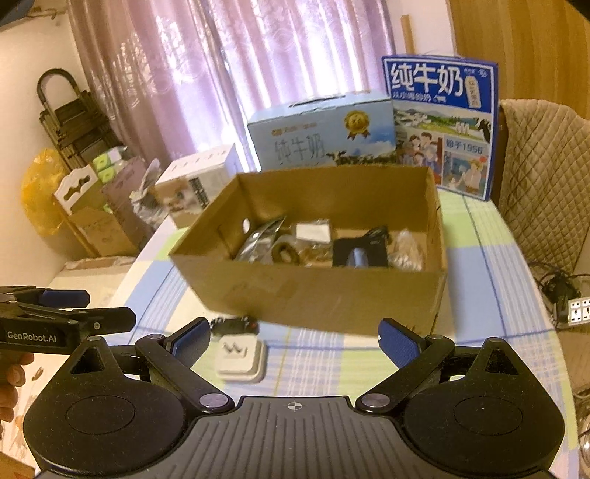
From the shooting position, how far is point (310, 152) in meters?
0.49

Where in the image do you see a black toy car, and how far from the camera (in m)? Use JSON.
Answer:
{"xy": [235, 325], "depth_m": 0.367}

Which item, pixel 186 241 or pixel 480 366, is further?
pixel 186 241

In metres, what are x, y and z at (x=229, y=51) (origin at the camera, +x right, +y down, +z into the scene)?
(-0.324, -1.017, 1.072)

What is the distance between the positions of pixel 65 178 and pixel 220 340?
141.4 cm

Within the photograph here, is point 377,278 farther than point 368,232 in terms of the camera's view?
No

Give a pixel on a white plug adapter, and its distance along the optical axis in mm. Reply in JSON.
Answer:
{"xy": [241, 356], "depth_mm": 318}

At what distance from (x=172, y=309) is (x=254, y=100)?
48.18 inches

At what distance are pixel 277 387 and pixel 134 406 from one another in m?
0.29

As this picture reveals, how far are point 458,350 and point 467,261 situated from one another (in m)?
0.36

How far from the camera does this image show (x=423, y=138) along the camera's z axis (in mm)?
466

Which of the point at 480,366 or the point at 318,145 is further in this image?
the point at 318,145

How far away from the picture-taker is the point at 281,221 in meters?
0.48

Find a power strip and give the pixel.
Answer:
(579, 308)

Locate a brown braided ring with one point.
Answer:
(284,252)

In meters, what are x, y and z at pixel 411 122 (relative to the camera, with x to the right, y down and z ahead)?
(0.228, -0.260, 0.459)

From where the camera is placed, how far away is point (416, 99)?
41.8 cm

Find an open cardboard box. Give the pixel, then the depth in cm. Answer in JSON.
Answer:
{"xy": [316, 294], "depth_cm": 29.0}

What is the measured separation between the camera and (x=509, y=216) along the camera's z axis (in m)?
0.52

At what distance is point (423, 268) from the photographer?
1.201 ft

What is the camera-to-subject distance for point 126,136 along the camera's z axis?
1500 millimetres

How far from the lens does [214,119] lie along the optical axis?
4.505ft
